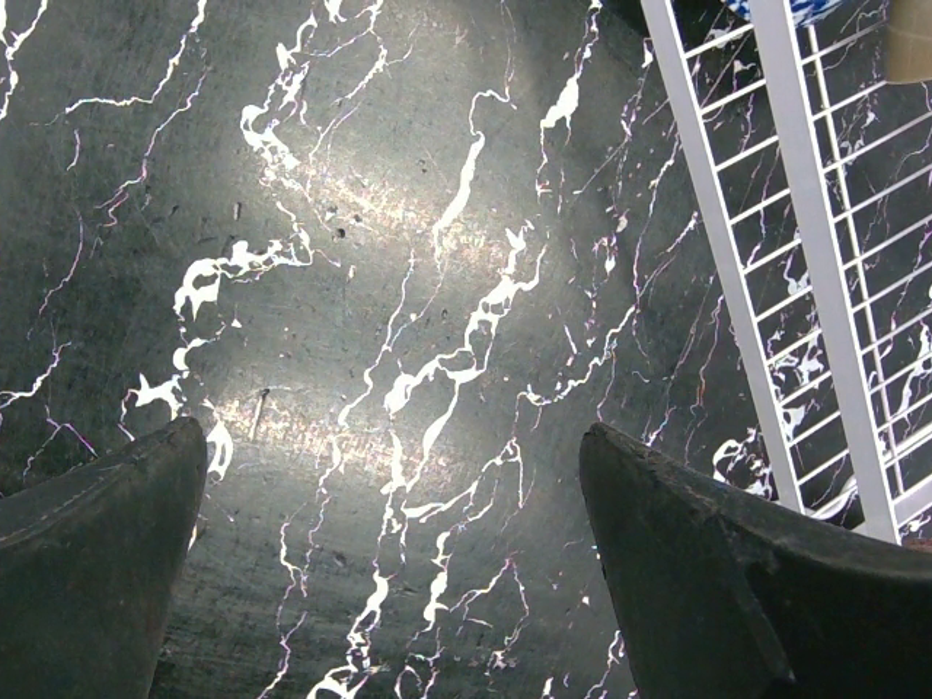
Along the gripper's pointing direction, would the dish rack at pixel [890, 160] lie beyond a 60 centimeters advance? No.
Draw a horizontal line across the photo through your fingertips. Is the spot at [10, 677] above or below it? Below.
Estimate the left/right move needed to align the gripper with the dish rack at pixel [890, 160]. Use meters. Right 0.299 meters.
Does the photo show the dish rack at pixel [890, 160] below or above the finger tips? Above.
